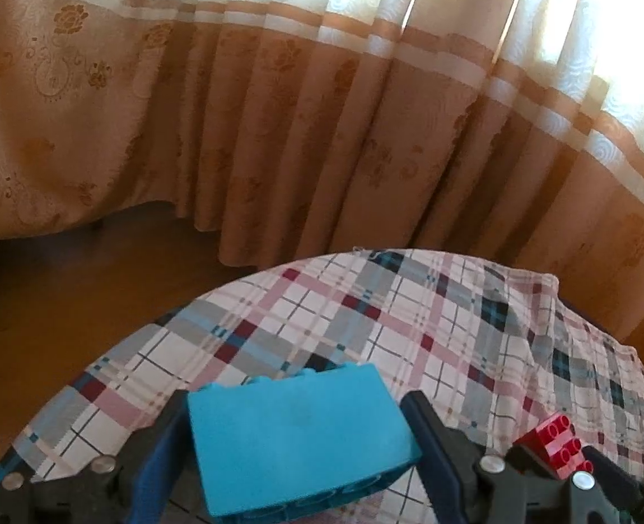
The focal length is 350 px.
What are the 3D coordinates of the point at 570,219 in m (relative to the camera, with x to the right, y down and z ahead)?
(0.340, -0.070, 0.378)

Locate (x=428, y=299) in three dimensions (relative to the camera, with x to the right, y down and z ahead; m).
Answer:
(0.064, 0.021, 0.200)

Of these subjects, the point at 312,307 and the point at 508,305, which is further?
the point at 508,305

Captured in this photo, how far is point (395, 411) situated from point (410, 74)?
1.672 ft

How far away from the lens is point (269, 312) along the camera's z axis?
0.158 m

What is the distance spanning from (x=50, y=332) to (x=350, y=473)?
0.987m

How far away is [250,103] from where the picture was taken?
69.4 cm

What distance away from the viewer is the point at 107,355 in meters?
0.116

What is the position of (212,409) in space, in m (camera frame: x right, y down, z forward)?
(-0.030, 0.041, 0.085)

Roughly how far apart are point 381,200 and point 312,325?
44.0 cm

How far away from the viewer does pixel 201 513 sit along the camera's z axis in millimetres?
84

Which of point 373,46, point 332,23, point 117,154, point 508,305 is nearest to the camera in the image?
point 508,305

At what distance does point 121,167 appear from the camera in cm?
86.0

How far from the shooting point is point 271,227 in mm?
794

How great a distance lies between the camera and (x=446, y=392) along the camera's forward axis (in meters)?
0.156

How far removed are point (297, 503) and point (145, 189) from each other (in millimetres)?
1179

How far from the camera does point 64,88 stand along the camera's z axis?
0.566 metres

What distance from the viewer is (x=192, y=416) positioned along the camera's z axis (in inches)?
3.24

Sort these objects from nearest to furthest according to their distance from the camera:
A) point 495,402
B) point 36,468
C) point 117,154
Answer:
1. point 36,468
2. point 495,402
3. point 117,154

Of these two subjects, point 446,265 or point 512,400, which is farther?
point 446,265

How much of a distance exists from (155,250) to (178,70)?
572mm

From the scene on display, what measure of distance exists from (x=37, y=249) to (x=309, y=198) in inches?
37.87

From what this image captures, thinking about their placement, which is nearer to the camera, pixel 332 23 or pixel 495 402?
pixel 495 402
